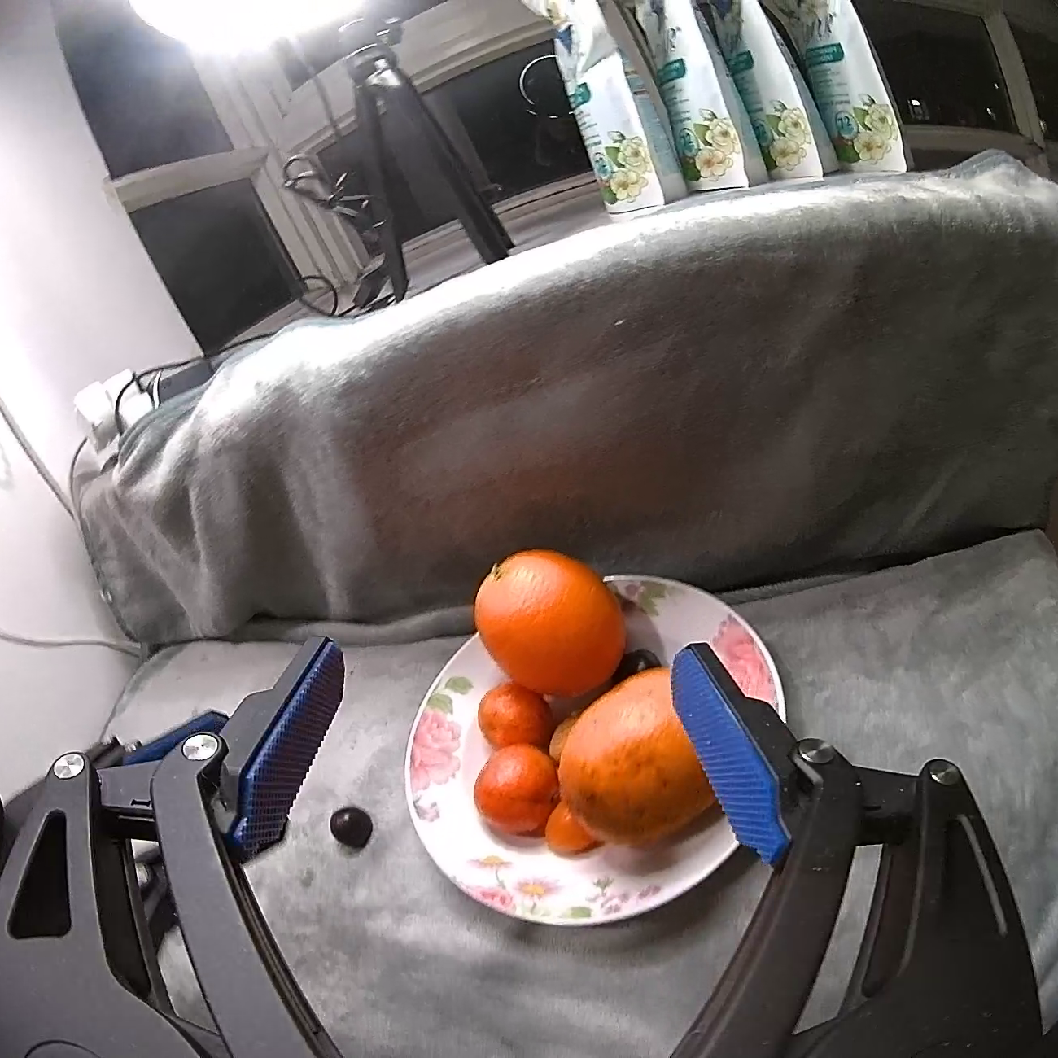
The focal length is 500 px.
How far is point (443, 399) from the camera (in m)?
0.22
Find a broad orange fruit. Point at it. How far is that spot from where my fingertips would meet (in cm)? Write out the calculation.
Where the fingertips would meet: pixel (507, 652), depth ≈ 12.9 cm
Broad orange fruit: pixel (548, 618), depth ≈ 20.4 cm
Ahead = object depth − fingertip depth = 20.4 − 12.9 = 7.5 cm
Right of the fingertips ≈ 1.7 cm
Down from the fingertips ≈ 0.7 cm
Straight-line distance = √(ahead² + right² + down²) = √(7.5² + 1.7² + 0.7²) = 7.7 cm
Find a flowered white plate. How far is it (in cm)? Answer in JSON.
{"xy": [516, 876], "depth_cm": 16.9}
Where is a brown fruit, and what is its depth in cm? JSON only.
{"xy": [633, 780], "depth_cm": 14.0}
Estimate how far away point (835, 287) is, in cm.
14.8
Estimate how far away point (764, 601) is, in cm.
24.5
